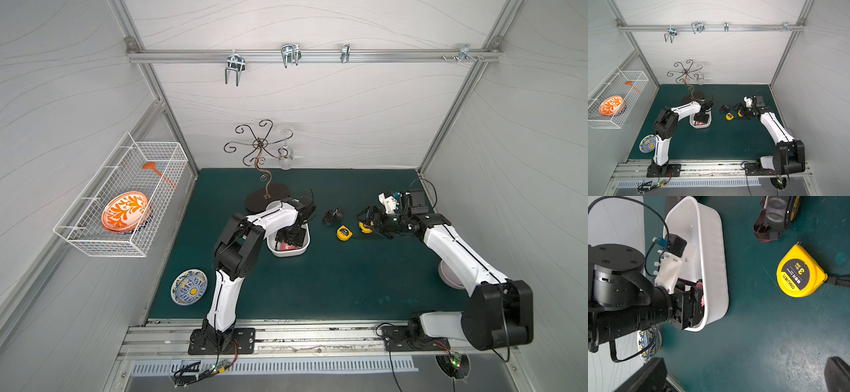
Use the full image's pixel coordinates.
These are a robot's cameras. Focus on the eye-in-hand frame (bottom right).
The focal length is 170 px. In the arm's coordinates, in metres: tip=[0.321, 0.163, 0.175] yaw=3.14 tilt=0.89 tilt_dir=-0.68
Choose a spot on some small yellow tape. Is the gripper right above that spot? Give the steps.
Small yellow tape: at (800, 271)
Where the gripper would land: (834, 321)
Error right in the picture ≈ -0.031 m
Error up in the picture ≈ 0.059 m
Picture right, in the arm's axes = (cos(yaw), sin(yaw)) = (cos(3.14), sin(3.14)) = (-1.000, 0.002)
Picture up, in the arm's axes = (-sin(yaw), cos(yaw)) = (-0.002, -1.000)
Move = error right × picture right + error up × picture up = -0.031 × (-1.000, 0.002) + 0.059 × (-0.002, -1.000) = (0.031, -0.059) m
Goal = tip + move = (0.321, 0.163) + (0.031, -0.059) = (0.352, 0.104) m
Length of the move = √(0.031² + (-0.059)²) = 0.067 m
Lined up (within 0.02 m)? 0.067 ≥ 0.02, so no
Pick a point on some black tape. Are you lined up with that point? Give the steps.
Black tape: at (782, 202)
Where the gripper would land: (834, 321)
Error right in the picture ≈ -0.036 m
Error up in the picture ≈ 0.134 m
Picture right, in the arm's axes = (cos(yaw), sin(yaw)) = (cos(3.14), sin(3.14)) = (-1.000, 0.002)
Picture up, in the arm's axes = (-sin(yaw), cos(yaw)) = (-0.002, -1.000)
Move = error right × picture right + error up × picture up = -0.036 × (-1.000, 0.002) + 0.134 × (-0.002, -1.000) = (0.036, -0.134) m
Goal = tip + move = (0.321, 0.163) + (0.036, -0.134) = (0.357, 0.029) m
Length of the move = √(0.036² + (-0.134)²) = 0.139 m
Lined up (within 0.02 m)? 0.139 ≥ 0.02, so no
